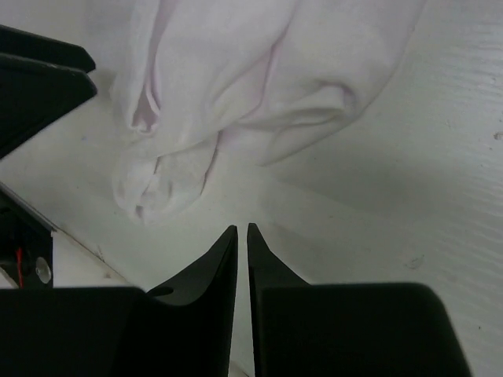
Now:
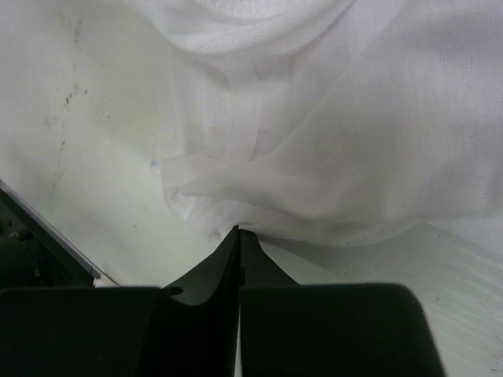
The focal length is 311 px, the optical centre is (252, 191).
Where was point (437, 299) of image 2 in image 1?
[223, 195]
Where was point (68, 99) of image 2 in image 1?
hidden
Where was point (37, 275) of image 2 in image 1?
[12, 238]
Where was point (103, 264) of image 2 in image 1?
[60, 222]
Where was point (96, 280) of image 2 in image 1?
[53, 233]
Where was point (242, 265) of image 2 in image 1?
on the gripper
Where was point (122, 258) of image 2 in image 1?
[71, 213]
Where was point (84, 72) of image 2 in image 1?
hidden
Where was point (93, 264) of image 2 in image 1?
[53, 223]
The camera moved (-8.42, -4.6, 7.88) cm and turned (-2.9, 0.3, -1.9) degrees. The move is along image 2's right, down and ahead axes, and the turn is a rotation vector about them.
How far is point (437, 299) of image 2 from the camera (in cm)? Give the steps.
Match in image 1: (223, 195)
Lens distortion: small
Without the rotation = (223, 195) rotated by (2.9, -0.3, 1.9) degrees = (221, 178)
Disparity in x = 221 − 437 = -216 px
Pixels from centre = 221 − 252 = -31 px
Depth = (focal length × move right − pixels from centre × move ahead) / disparity = (311 × (-8.42) − (-31) × 7.88) / (-216) = (-2618.62 − (-244.28)) / (-216) = -2374.34 / (-216) = 11.0 cm
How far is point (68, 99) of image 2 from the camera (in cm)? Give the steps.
Match in image 1: hidden, so can't triangulate
Estimated depth ≈ 22.1 cm
